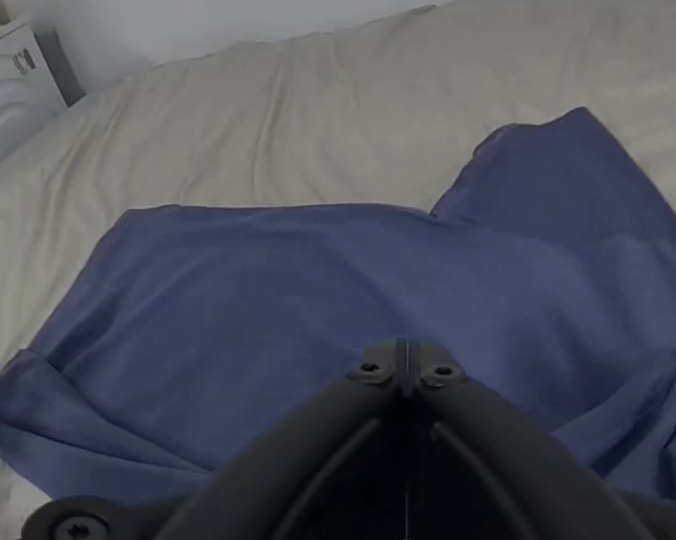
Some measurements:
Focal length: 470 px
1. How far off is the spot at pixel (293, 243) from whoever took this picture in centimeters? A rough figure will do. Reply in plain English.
It's about 46 cm away.
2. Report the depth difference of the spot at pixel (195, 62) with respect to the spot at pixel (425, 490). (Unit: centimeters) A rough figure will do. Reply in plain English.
107 cm farther.
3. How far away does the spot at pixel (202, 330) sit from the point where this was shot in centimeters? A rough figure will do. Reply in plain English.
Maybe 42 cm.
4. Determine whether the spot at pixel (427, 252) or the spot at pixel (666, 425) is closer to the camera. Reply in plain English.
The spot at pixel (666, 425) is the nearer one.
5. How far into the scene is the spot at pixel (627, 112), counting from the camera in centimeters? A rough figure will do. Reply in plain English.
Around 43 cm.
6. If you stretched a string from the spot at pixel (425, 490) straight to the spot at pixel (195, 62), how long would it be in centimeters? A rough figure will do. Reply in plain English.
About 130 cm, straight-line.
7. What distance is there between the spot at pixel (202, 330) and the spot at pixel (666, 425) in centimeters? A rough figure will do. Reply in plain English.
Straight line: 36 cm.
